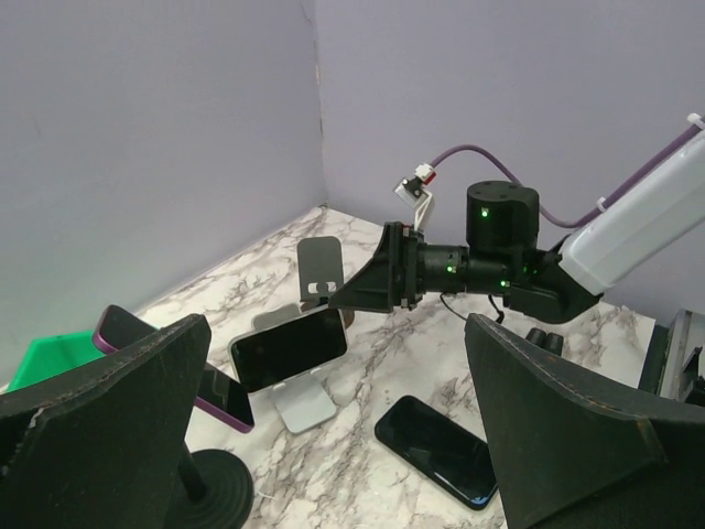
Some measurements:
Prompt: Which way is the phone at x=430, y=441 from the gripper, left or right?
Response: Should be right.

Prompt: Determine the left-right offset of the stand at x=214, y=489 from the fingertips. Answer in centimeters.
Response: It comes to 14.6 cm to the left.

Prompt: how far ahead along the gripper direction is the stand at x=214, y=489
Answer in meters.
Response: Around 0.034 m forward.

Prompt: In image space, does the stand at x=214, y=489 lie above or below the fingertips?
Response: The stand at x=214, y=489 appears below the fingertips in the image.

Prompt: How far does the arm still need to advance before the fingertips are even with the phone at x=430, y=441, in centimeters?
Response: About 9.1 cm along the axis.

